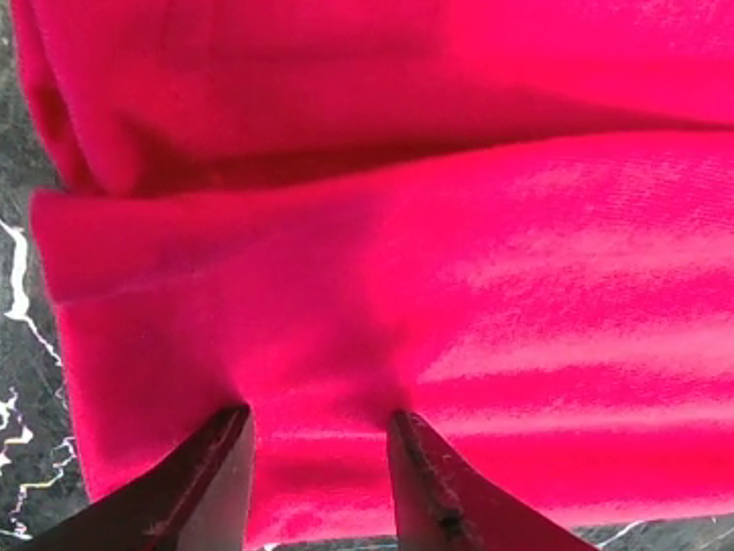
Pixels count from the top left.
The photo places the point at (350,1) at a depth of 9.7 centimetres.
The vector from the point at (350,1) to the point at (263,55) has a length of 1.3 centimetres.
The point at (427,232) lies at roughly 11.9 centimetres from the camera.
Seen from the camera, the point at (720,3) lies at a depth of 10.7 centimetres.
The point at (263,55) has a depth from the camera of 9.9 centimetres.
